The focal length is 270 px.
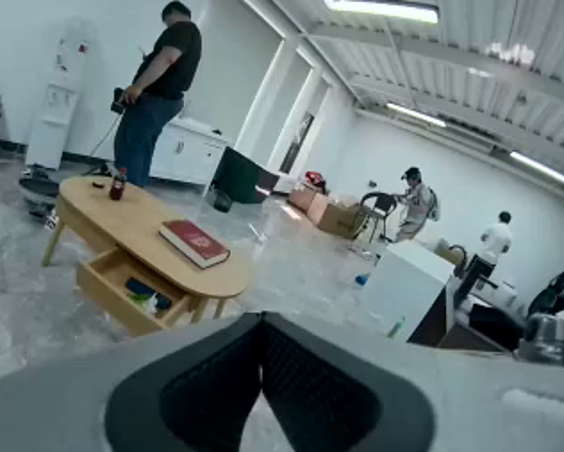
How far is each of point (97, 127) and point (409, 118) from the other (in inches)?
212.28

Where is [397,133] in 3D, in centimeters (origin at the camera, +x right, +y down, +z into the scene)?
(240.4, -185.7, 515.5)

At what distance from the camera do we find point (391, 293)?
2.390 m

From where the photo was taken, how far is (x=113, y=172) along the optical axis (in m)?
1.738

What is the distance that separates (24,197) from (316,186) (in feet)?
14.507

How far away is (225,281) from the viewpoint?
1.045 m

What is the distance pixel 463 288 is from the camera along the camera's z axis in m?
1.140

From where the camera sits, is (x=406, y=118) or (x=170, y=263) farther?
(x=406, y=118)

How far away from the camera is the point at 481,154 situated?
4.372 meters

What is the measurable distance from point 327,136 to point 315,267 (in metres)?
3.638

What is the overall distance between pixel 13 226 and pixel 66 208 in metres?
0.661

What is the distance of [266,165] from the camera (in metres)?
4.985

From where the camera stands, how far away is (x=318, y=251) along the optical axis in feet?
11.199

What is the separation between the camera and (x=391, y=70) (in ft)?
13.195

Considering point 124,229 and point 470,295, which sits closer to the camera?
point 124,229

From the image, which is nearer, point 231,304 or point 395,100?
point 231,304

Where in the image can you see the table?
(154, 229)

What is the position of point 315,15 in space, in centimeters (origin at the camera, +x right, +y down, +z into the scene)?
(52.8, -302.2, 319.4)
